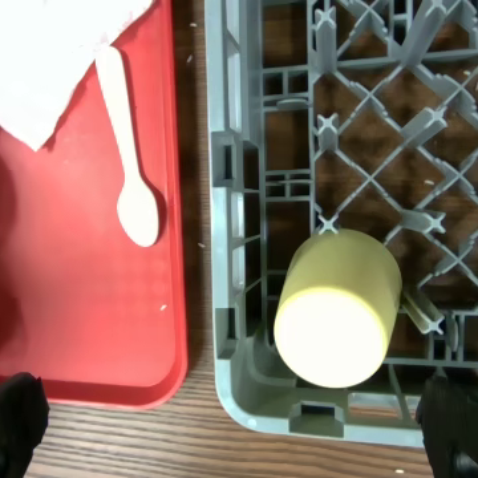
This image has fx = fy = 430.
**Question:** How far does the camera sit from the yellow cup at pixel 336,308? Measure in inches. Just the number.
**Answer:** 8.3

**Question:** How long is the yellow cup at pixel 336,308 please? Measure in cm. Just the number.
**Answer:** 8.8

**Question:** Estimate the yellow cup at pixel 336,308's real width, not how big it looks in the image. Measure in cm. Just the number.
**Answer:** 6.0

